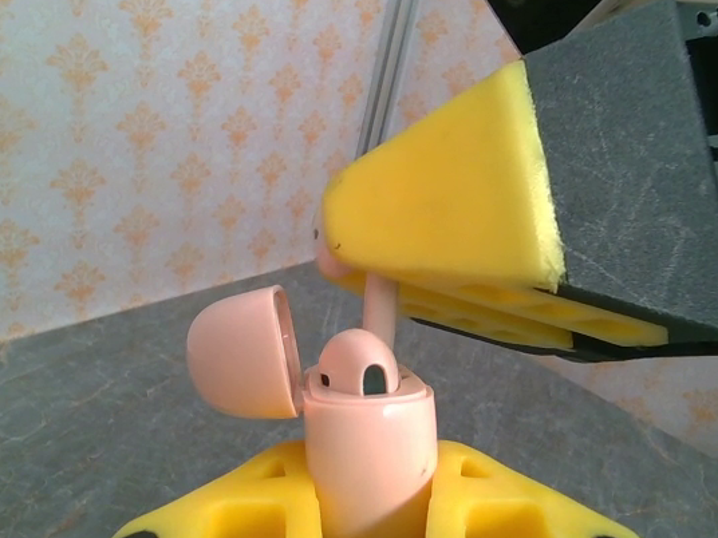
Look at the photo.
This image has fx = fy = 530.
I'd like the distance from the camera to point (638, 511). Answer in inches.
21 inches
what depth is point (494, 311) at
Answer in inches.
4 inches
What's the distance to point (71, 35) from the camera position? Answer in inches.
21 inches
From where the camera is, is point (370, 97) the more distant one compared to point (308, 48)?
yes
